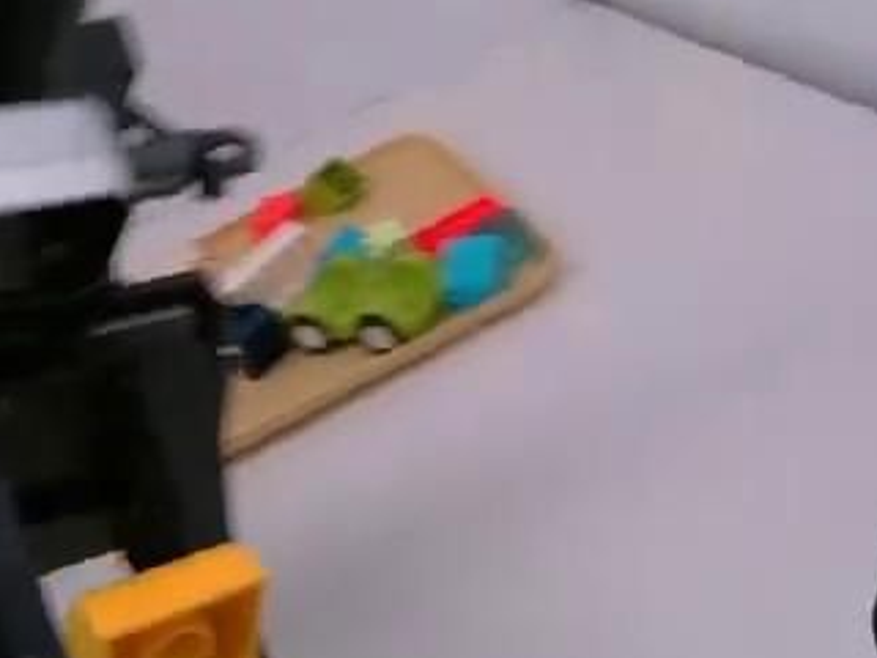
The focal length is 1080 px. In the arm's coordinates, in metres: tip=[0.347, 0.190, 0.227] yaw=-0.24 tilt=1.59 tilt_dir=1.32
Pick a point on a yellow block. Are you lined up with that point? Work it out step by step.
Yellow block: pixel (163, 645)
Where the gripper would land if lowered straight down: below the picture
Error right in the picture ≈ -0.061 m
Error up in the picture ≈ 0.062 m
Picture right, in the arm's axes = (cos(yaw), sin(yaw)) = (cos(-0.24), sin(-0.24)) = (0.971, -0.238)
Picture up, in the arm's axes = (-sin(yaw), cos(yaw)) = (0.238, 0.971)
Move = error right × picture right + error up × picture up = -0.061 × (0.971, -0.238) + 0.062 × (0.238, 0.971) = (-0.044, 0.075) m
Goal = tip + move = (0.347, 0.190) + (-0.044, 0.075) = (0.303, 0.265) m
Length of the move = √((-0.044)² + 0.075²) = 0.087 m
Lined up (within 0.02 m)? 0.087 ≥ 0.02, so no
